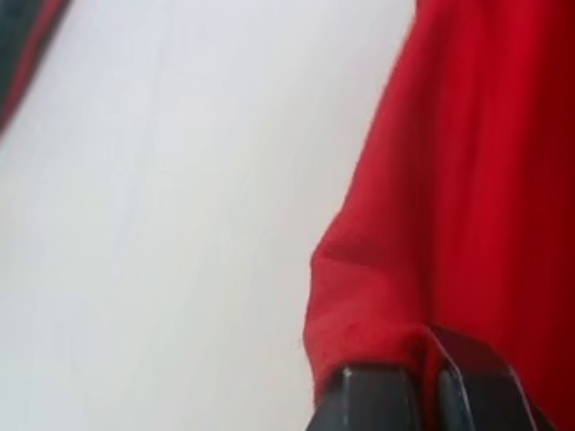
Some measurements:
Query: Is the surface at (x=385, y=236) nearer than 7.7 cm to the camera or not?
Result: No
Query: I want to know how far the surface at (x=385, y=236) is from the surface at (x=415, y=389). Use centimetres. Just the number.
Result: 4.3
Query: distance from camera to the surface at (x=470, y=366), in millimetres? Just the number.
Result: 73
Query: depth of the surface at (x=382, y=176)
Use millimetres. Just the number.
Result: 125
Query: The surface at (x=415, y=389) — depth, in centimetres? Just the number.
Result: 7.3
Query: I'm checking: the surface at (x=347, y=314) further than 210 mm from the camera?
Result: No
